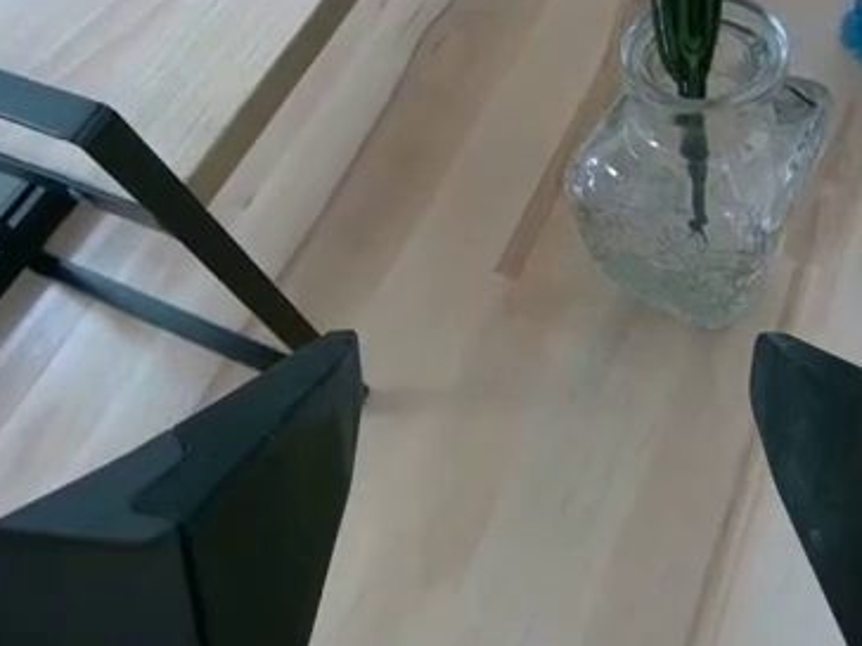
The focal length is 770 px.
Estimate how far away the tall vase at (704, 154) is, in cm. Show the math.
True size ≈ 6.2 cm
Opposite edges: (610, 113), (798, 196)
Size in pixels = sqrt((798 - 610)^2 + (196 - 113)^2) = 206 px
Distance from the camera = focal length * true size / size in pixels = 770 * 6.2 / 206 = 23.2 cm
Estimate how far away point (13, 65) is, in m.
0.233
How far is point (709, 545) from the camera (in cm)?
25.9
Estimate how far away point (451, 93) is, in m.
0.391
